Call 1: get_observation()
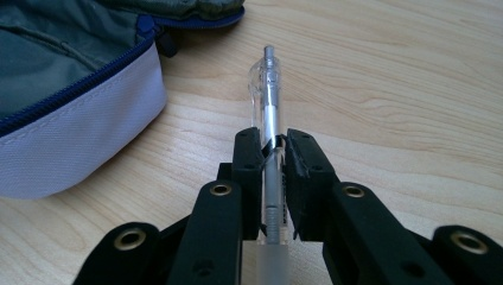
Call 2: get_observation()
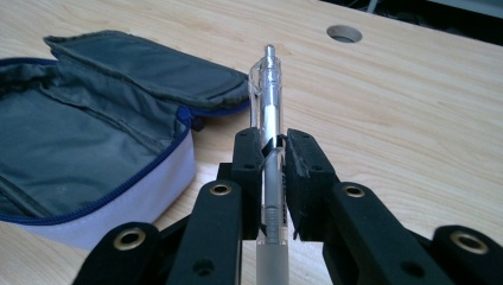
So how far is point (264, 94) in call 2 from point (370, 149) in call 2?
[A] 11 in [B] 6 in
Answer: B
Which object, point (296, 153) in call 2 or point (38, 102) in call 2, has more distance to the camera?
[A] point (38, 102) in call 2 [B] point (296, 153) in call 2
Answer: A
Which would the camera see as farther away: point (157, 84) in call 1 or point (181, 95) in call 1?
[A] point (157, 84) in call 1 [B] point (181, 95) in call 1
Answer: B
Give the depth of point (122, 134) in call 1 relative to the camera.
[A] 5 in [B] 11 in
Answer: A
